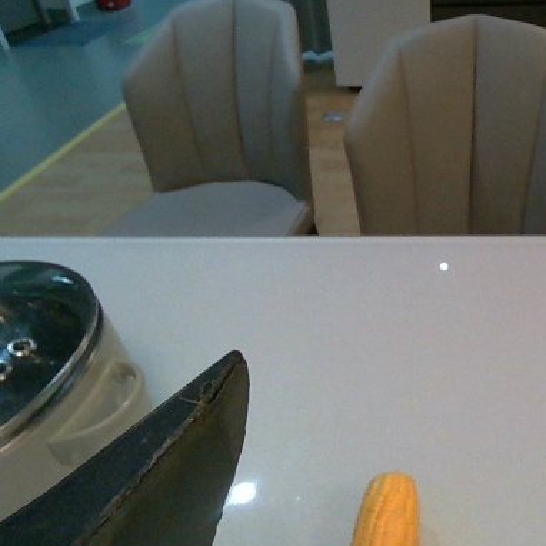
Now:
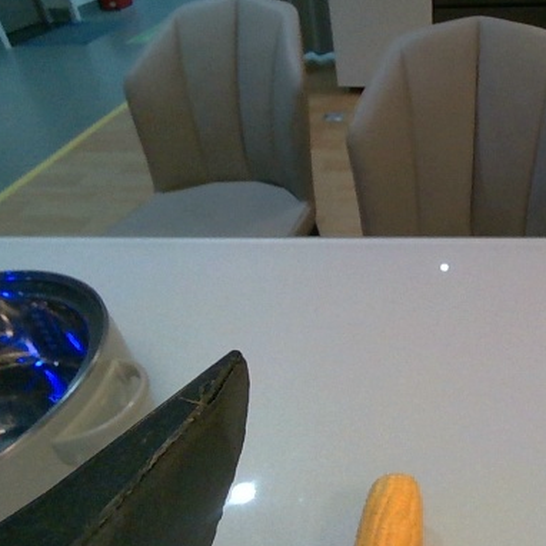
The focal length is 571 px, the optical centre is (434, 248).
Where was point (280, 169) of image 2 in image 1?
[279, 168]
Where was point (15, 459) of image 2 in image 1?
[9, 459]
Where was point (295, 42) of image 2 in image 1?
[292, 41]
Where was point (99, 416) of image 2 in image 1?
[95, 415]
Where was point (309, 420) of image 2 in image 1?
[306, 419]
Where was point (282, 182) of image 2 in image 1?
[280, 181]
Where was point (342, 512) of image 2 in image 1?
[339, 511]
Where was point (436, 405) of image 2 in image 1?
[434, 403]
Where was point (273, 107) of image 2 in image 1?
[271, 107]
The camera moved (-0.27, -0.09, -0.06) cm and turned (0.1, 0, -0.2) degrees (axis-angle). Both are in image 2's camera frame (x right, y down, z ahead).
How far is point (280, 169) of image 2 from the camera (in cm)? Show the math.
In image 1: (279, 168)
Lens distortion: small
With the camera's turn undone = (279, 168) rotated by (-0.1, 0, 0.2) degrees = (279, 168)
Shift in x = 279 − 280 = -1 px, too small to triangulate
Depth ≈ 143.9 cm
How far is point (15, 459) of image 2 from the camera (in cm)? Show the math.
In image 1: (9, 459)
Lens distortion: too large to triangulate
Depth ≈ 33.5 cm
